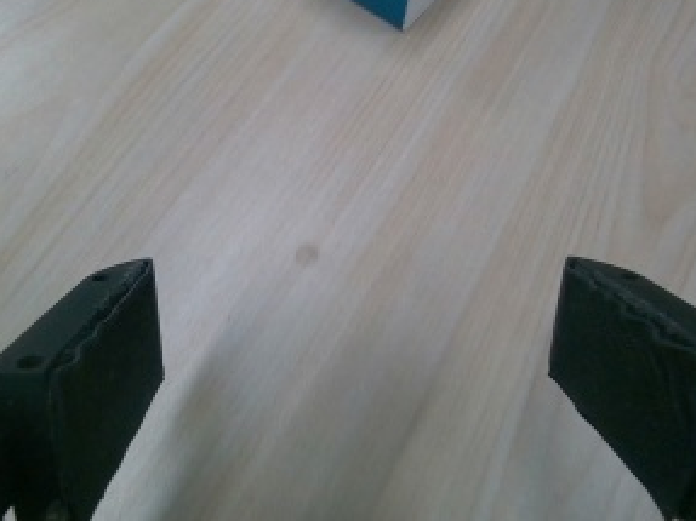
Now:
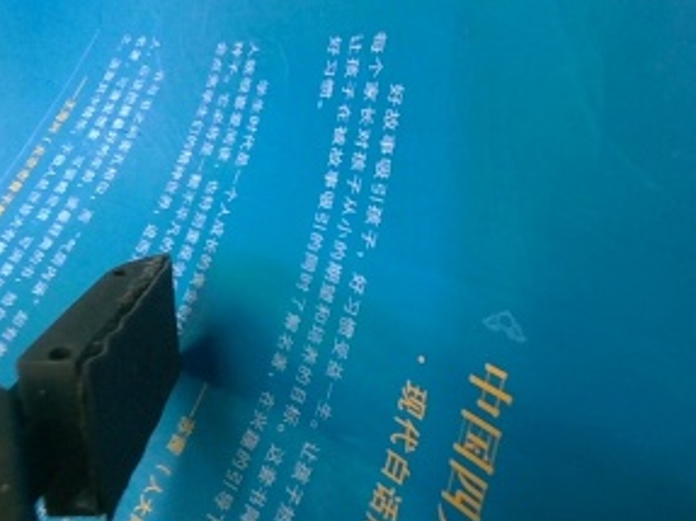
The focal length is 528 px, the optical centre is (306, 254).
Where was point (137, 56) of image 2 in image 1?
out of view
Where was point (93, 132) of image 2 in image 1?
out of view
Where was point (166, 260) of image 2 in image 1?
on the gripper
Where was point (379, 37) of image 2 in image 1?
out of view
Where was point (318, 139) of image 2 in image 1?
out of view
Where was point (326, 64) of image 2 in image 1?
out of view
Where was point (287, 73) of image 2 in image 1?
out of view
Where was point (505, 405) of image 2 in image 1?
out of view
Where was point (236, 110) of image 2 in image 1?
out of view
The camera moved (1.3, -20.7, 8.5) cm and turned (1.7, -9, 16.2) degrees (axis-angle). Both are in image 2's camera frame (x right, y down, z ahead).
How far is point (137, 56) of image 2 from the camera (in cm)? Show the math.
In image 1: out of view, so can't triangulate
Depth ≈ 13.0 cm
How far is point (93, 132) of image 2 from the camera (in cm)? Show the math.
In image 1: out of view, so can't triangulate
Depth ≈ 12.4 cm
